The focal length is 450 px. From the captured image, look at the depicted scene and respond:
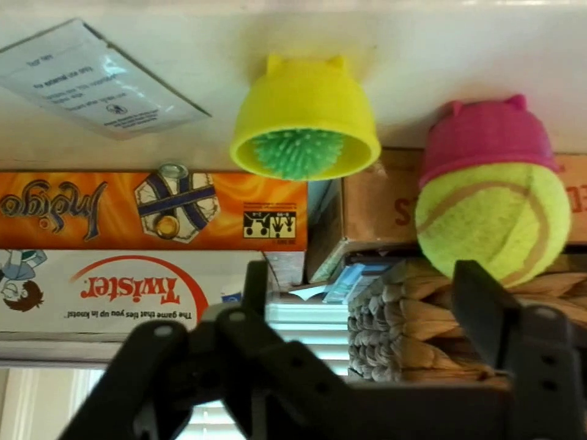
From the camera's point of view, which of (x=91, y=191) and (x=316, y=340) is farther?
(x=316, y=340)

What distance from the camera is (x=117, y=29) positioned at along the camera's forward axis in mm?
157

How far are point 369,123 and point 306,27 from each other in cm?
4.4

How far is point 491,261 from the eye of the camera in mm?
187

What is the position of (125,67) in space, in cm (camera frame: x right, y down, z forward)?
(-6.6, -6.0, 17.5)

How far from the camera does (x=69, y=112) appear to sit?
210mm

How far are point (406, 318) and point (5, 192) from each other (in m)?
0.258

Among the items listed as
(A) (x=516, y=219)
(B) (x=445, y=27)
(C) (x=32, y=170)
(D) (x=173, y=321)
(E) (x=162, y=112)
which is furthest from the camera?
(C) (x=32, y=170)

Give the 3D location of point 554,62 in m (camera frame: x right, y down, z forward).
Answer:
(0.101, -0.061, 0.177)

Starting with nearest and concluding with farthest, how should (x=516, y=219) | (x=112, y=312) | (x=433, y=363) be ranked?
(x=516, y=219) → (x=433, y=363) → (x=112, y=312)

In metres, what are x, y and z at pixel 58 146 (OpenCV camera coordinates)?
(-0.134, -0.042, 0.253)

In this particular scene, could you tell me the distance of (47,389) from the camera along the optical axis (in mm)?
524

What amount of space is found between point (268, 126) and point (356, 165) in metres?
0.052

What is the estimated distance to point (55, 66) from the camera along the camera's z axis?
0.570 ft

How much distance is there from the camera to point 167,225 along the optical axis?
27.7 centimetres

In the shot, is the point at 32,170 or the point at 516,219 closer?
the point at 516,219

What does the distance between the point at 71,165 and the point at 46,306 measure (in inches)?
3.47

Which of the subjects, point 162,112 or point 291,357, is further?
point 162,112

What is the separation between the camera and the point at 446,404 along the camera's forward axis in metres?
0.091

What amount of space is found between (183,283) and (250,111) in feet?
0.422

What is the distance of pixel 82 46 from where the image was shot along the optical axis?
163mm

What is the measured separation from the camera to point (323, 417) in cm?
7.7

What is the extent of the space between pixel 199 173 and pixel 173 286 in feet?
0.241
